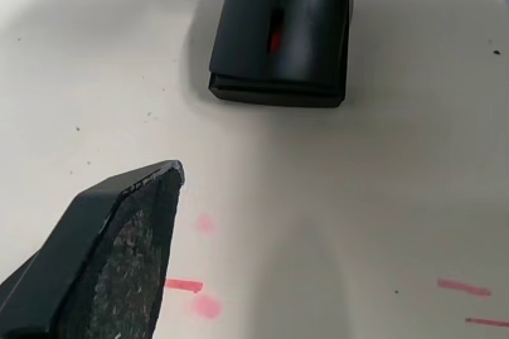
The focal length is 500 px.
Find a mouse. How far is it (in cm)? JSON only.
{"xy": [280, 54], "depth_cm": 19.6}
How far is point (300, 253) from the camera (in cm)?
16.3
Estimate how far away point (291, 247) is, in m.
0.165
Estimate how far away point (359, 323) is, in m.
0.148
